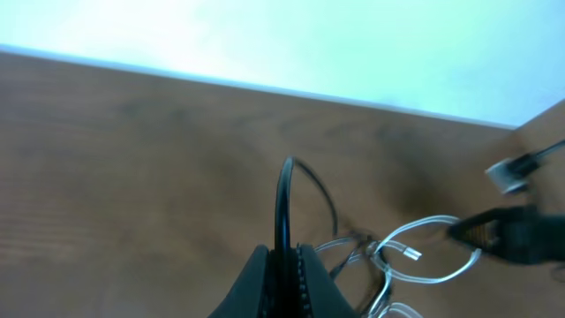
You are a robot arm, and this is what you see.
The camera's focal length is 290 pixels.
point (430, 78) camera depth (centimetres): 66.2
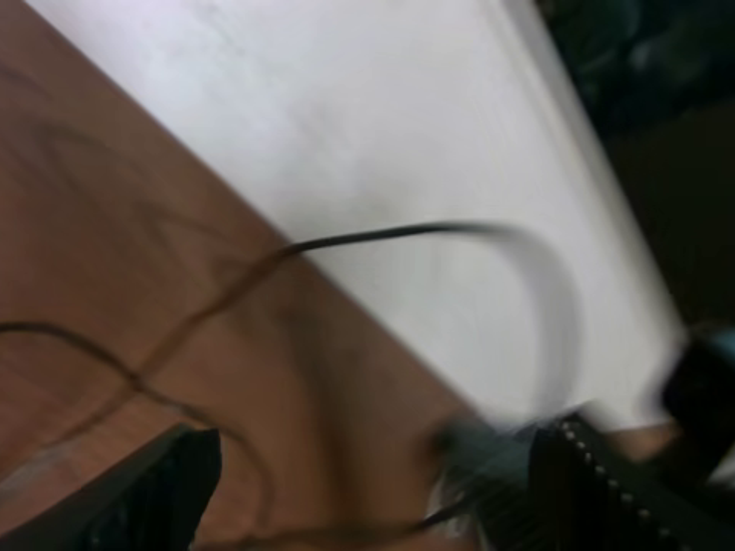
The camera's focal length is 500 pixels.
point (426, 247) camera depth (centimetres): 64.1
